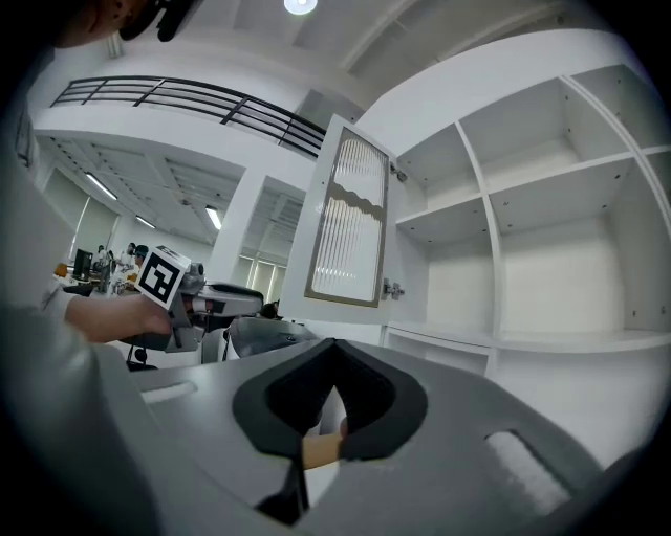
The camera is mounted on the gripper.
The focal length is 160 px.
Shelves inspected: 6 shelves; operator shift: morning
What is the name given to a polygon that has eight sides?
A polygon that has eight sides is called an octagon.

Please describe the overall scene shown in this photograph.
The photograph is a wide-angle view from a gripper with dark jaws, facing a white shelving unit with empty compartments and an open glass-paneled door. At the left, a hand holds a device bearing a black-and-white patterned square. Behind it lies a bright indoor space with ceiling lights and an upper level with a black railing.

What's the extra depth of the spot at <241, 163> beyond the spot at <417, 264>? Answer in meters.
0.676 metres.

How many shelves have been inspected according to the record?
The record states that 6 shelves have been inspected.

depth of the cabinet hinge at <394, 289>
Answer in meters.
0.449 metres.

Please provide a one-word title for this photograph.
Workshop

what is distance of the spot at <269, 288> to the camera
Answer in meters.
5.453 metres.

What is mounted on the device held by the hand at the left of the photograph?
A black-and-white square marker

